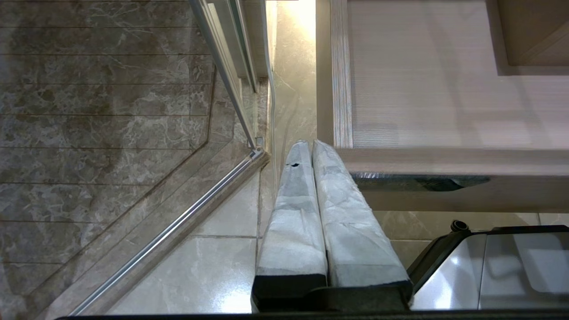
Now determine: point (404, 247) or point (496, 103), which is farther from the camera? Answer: point (404, 247)
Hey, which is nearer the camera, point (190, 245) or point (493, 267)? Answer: point (493, 267)
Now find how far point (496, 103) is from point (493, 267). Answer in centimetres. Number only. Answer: 19.6
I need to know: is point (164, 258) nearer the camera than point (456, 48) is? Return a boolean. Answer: False
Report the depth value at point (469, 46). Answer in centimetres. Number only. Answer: 36.8
